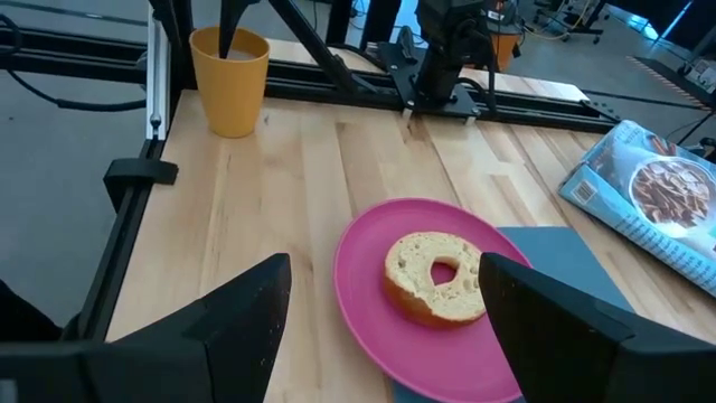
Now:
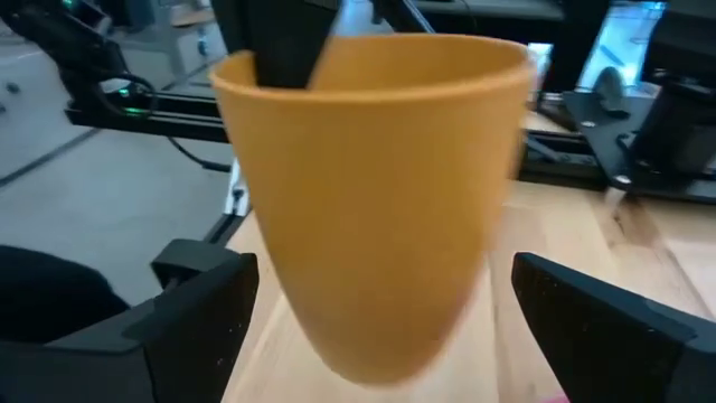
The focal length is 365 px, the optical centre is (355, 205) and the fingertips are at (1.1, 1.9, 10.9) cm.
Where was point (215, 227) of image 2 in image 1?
[145, 148]
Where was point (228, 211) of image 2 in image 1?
[150, 136]
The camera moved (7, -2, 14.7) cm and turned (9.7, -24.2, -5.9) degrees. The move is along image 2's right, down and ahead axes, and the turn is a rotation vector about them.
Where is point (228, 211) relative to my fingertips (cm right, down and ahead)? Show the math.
Match in image 1: (150, 136)
Lens distortion: small
Without the rotation = (150, 136) rotated by (-9.7, 24.2, 5.9) degrees = (328, 193)
Parallax in x = 328 − 228 = 100 px
Pixels from centre = 328 − 355 = -27 px
Depth = (focal length × move right − pixels from centre × move ahead) / parallax = (365 × 7 − (-27) × 14.7) / 100 = (2555 − (-396.9)) / 100 = 2951.9 / 100 = 29.5 cm
Right of the camera = (x − centre x) × depth / focal length = (228 − 355) × 29.5 / 365 = -10.3 cm
Down from the camera = (y − centre y) × depth / focal length = (211 − 205) × 29.5 / 365 = 0.5 cm
Offset = (right, down, depth) − fingertips = (-10.3, 0.5, 29.5) − (1.1, 1.9, 10.9) = (-11.4, -1.4, 18.6) cm
If I closed now, would that point be between the fingertips? no
